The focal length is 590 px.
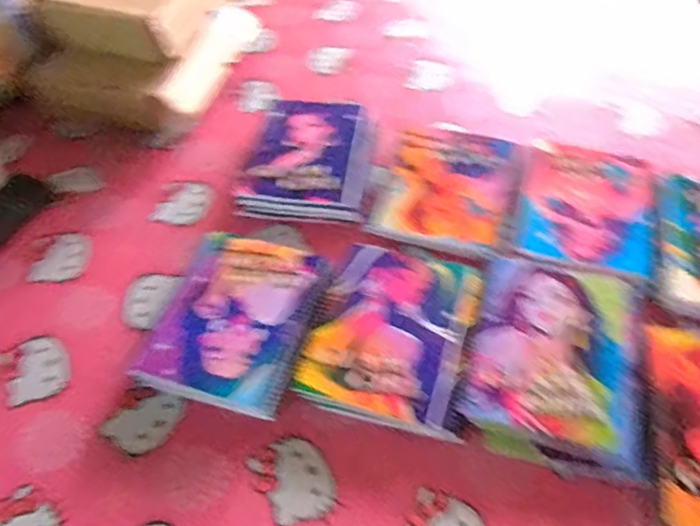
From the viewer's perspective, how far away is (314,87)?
0.94m

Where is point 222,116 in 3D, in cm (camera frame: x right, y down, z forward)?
(-19.7, -22.5, 90.3)

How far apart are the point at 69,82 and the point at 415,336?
0.68 metres

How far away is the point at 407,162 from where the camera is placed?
78.3 cm

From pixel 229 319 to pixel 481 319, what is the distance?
0.27 m

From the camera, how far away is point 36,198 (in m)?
0.83

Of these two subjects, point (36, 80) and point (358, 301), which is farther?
point (36, 80)

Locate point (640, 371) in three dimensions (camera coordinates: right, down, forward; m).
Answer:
(0.293, 0.109, 0.590)

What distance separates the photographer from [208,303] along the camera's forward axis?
2.142 feet

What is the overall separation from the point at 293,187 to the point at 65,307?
1.035 ft

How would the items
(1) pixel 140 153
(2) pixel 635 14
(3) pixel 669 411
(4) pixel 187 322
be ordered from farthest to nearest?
(2) pixel 635 14 → (1) pixel 140 153 → (4) pixel 187 322 → (3) pixel 669 411

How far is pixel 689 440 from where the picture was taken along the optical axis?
54.7 cm

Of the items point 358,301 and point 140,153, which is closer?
point 358,301

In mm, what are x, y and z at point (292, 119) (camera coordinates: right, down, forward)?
(-82, -206, 840)

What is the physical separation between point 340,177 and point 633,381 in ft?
1.38

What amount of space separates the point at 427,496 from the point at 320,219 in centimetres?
35.6

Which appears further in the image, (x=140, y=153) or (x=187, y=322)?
(x=140, y=153)

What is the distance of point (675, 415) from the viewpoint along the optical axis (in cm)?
56.3

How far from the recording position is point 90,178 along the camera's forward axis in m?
0.86

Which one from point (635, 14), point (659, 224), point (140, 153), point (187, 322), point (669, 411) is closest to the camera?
point (669, 411)

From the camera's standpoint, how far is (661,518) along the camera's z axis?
1.704 feet

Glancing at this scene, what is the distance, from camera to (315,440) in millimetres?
583

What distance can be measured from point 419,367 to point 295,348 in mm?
132
